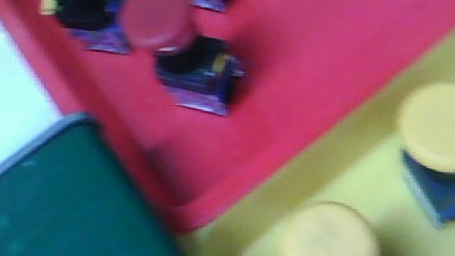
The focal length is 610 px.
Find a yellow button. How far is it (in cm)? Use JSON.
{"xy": [448, 124], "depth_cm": 24.1}
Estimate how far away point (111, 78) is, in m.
0.378
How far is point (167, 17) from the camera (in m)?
0.290
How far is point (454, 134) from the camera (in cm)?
23.9
